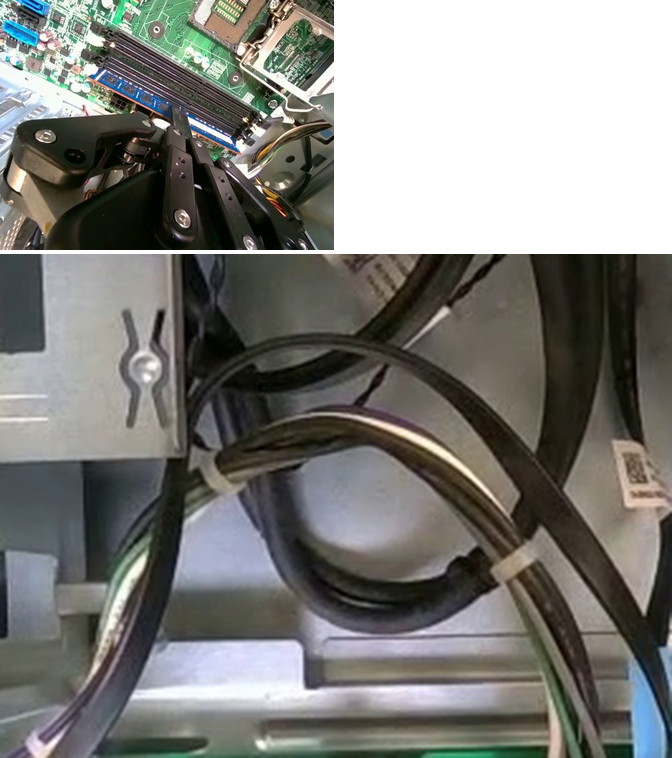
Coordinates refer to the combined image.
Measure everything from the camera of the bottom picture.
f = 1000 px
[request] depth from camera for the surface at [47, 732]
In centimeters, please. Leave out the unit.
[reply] 17.6
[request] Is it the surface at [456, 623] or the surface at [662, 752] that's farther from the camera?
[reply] surface at [456, 623]
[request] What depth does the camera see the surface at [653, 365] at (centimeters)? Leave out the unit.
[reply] 19.9
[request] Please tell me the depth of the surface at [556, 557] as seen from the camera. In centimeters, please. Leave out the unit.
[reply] 19.5
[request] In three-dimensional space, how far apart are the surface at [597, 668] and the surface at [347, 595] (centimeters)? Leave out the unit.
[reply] 5.2
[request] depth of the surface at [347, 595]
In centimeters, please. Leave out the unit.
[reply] 20.1
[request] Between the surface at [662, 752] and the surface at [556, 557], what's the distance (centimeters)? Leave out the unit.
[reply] 4.8
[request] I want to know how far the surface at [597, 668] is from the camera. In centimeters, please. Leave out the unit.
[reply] 18.5
